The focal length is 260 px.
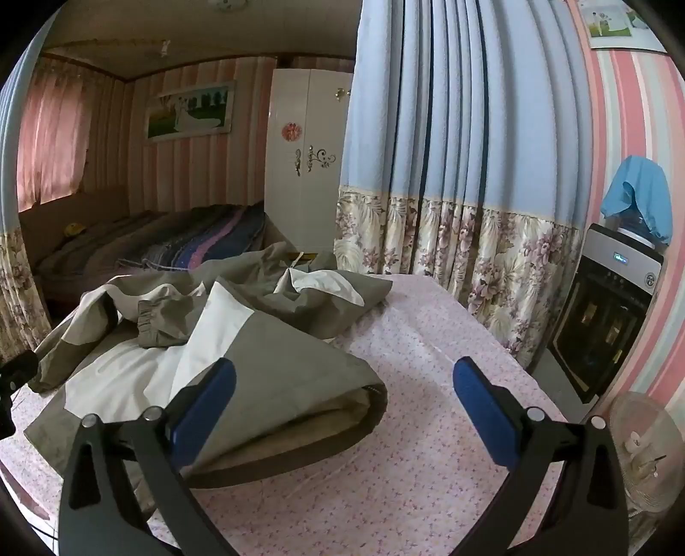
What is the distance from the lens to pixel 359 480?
0.730 feet

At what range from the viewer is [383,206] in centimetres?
69.9

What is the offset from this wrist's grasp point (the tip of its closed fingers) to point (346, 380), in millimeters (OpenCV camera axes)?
(2, 42, 69)

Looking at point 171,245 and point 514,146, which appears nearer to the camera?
point 514,146

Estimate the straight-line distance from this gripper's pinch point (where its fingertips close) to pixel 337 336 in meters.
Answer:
0.330

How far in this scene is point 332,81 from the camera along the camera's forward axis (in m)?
2.194

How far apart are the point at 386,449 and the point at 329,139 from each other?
275.8 centimetres

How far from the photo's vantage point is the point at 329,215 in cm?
277.2

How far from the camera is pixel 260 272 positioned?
2.010 ft

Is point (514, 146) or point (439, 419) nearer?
point (439, 419)

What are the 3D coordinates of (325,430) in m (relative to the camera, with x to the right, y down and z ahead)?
(-0.020, 0.164, 0.258)

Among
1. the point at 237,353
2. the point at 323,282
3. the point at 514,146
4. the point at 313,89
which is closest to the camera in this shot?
the point at 237,353

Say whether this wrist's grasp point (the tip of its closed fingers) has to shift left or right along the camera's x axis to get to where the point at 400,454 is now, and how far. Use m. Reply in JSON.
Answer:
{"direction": "right", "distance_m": 0.065}

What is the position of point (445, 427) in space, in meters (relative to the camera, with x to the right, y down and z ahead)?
(0.132, 0.189, 0.286)

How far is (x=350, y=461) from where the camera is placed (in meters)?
0.245

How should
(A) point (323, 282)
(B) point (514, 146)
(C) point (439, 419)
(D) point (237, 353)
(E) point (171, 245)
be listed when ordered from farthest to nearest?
(E) point (171, 245), (B) point (514, 146), (A) point (323, 282), (C) point (439, 419), (D) point (237, 353)

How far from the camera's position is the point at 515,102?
57.0cm

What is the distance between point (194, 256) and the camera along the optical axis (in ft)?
4.500

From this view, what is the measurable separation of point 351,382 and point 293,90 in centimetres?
290.7

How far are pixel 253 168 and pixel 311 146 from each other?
0.926 meters

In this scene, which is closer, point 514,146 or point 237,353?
point 237,353

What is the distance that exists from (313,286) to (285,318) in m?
0.088

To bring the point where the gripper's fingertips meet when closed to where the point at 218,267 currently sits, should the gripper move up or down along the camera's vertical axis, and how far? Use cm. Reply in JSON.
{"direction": "up", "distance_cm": 7.0}

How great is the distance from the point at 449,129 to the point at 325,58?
3.006 metres

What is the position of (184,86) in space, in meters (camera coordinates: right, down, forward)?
(-2.061, -2.527, 2.224)

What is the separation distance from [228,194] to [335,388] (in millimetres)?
3390

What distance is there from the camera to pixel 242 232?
1.880 meters
